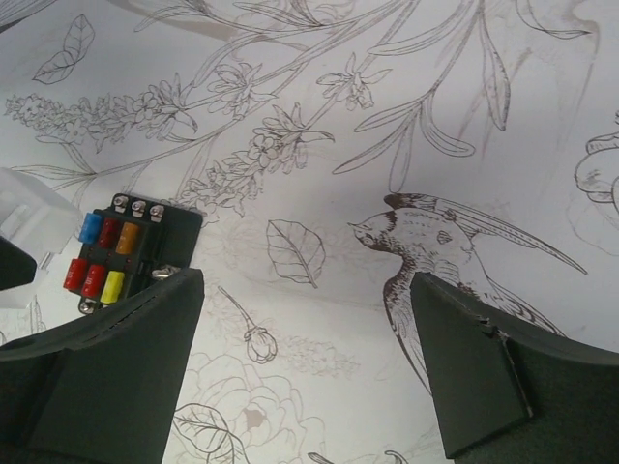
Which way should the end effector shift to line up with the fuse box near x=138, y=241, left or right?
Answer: left
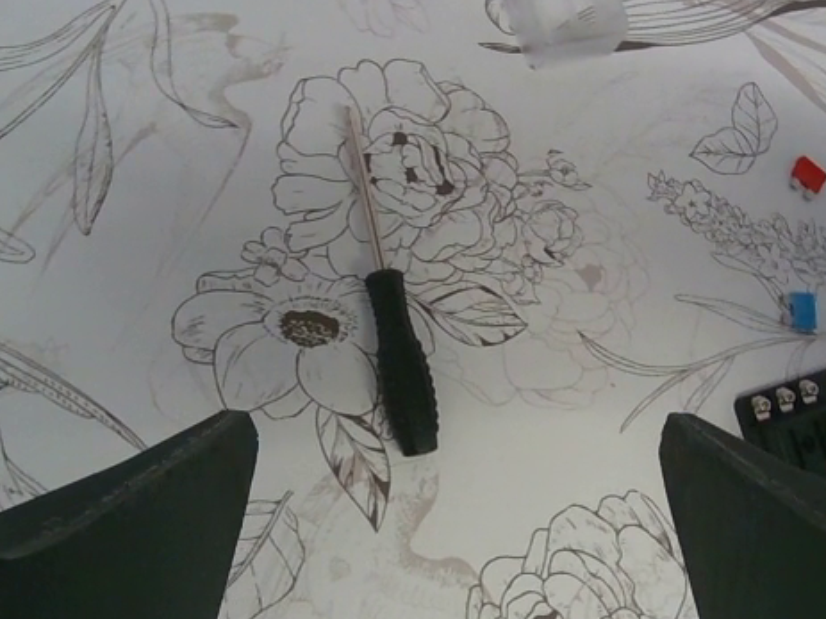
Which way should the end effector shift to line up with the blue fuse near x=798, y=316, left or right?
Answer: right
